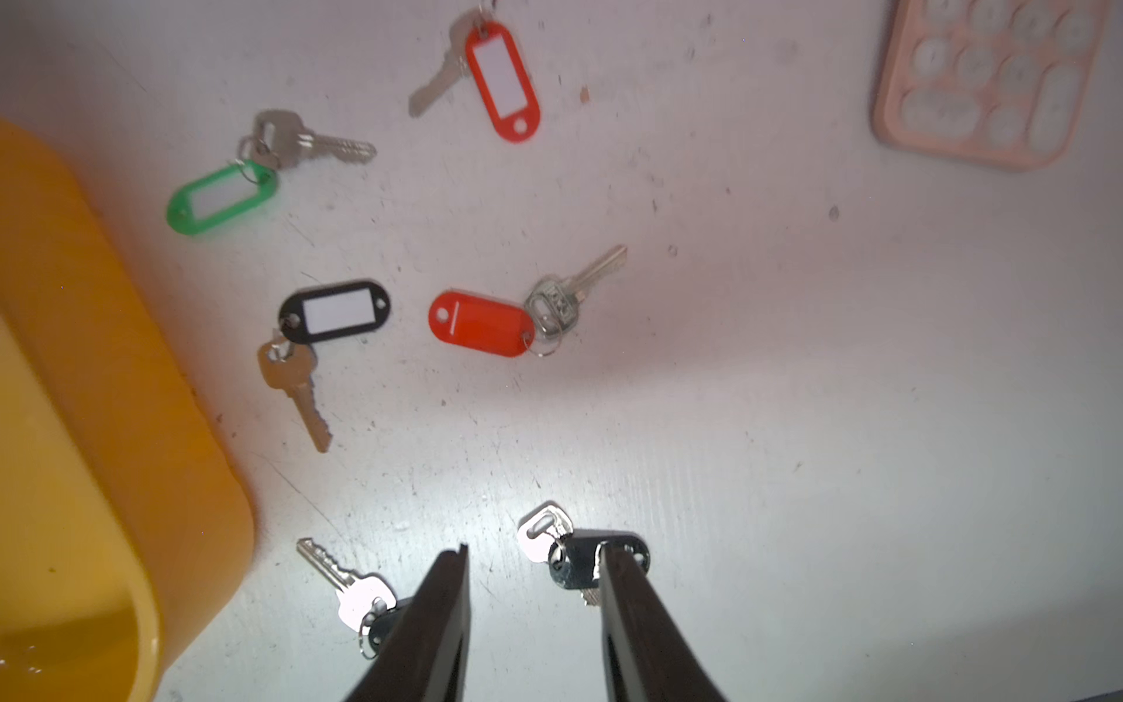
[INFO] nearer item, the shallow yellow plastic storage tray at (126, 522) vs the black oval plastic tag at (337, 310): shallow yellow plastic storage tray
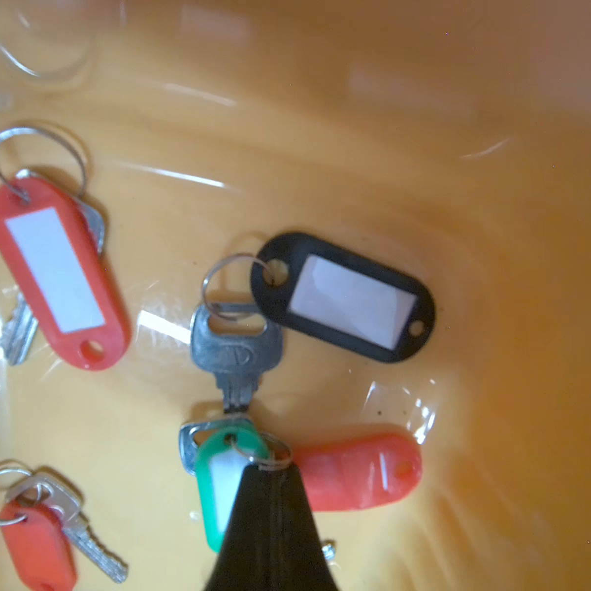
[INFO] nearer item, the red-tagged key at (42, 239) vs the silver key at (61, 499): red-tagged key
